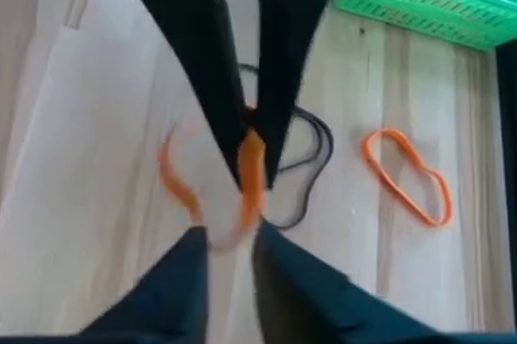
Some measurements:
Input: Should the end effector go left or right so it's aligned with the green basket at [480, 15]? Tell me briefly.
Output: Hmm, right.
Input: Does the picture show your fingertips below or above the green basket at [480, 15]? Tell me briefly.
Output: In the picture, the fingertips are below the green basket at [480, 15].
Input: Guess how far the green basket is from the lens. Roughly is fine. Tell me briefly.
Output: Approximately 0.29 metres.
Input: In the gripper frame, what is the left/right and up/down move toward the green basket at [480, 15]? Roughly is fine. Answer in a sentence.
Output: It's 0.18 metres right and 0.05 metres up in the gripper's frame.
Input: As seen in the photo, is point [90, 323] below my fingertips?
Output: Yes.
